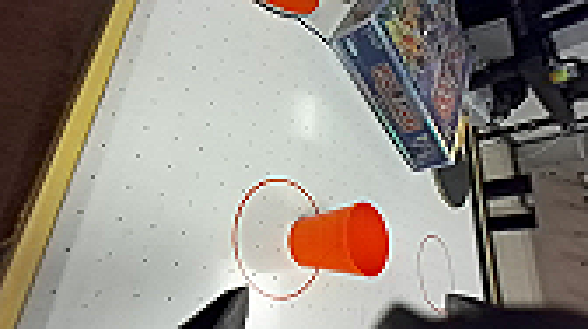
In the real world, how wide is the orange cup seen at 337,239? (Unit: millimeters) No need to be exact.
A gripper closing on the orange cup seen at 337,239 needs an opening of about 54 millimeters.
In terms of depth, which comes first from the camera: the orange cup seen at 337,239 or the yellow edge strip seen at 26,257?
Of the orange cup seen at 337,239 and the yellow edge strip seen at 26,257, nearest the camera position is the yellow edge strip.
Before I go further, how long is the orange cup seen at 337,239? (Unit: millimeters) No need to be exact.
At full length, the orange cup seen at 337,239 measures close to 101 millimeters.
